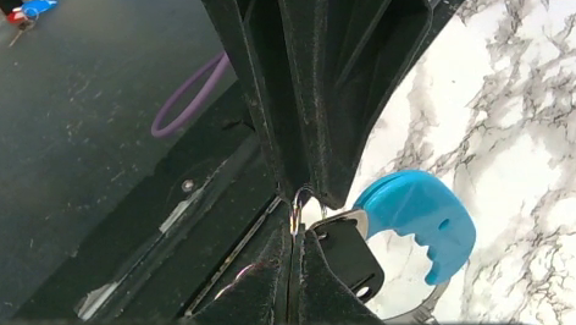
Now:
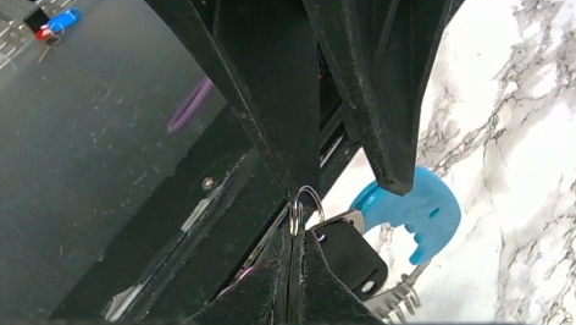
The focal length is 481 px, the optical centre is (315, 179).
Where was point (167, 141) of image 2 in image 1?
[147, 140]
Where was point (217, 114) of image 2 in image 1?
[199, 117]
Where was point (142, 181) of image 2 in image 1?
[119, 178]
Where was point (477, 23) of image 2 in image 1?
[453, 52]
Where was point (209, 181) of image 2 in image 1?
[189, 183]
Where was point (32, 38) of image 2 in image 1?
[3, 20]
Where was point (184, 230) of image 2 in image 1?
[163, 230]
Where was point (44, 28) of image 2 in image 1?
[17, 11]
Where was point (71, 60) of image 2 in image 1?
[45, 48]
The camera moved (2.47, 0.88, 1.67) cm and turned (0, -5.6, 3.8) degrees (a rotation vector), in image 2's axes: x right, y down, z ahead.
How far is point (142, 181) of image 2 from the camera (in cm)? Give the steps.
In image 1: (119, 178)
Lens distortion: small
With the camera's turn undone = (119, 178) rotated by (0, 5.6, -3.8) degrees = (172, 189)
Disparity in x = 172 - 142 = 30 px
Pixels from centre = 172 - 315 = -143 px
Depth = (focal length * move right - pixels from centre * move ahead) / disparity = (481 * 2.47 - (-143) * 1.67) / 30 = (1188.07 - (-238.81)) / 30 = 1426.88 / 30 = 47.6 cm
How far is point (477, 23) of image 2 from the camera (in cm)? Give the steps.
In image 1: (453, 52)
Lens distortion: small
With the camera's turn undone = (453, 52) rotated by (0, 5.6, -3.8) degrees = (496, 37)
Disparity in x = 496 - 477 = 19 px
Pixels from centre = 496 - 315 = 181 px
Depth = (focal length * move right - pixels from centre * move ahead) / disparity = (481 * 2.47 - 181 * 1.67) / 19 = (1188.07 - 302.27) / 19 = 885.8 / 19 = 46.6 cm
